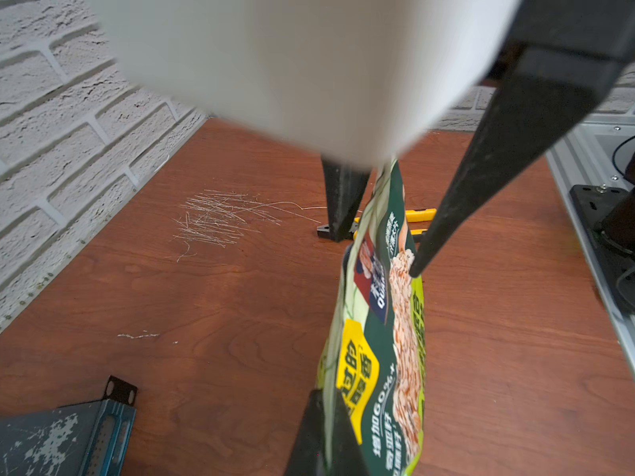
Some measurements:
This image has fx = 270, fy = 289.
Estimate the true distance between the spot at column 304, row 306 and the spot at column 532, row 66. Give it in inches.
11.5

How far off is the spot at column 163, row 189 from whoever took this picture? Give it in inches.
19.8

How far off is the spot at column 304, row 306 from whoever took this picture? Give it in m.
0.324

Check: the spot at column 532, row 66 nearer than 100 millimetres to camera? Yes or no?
yes

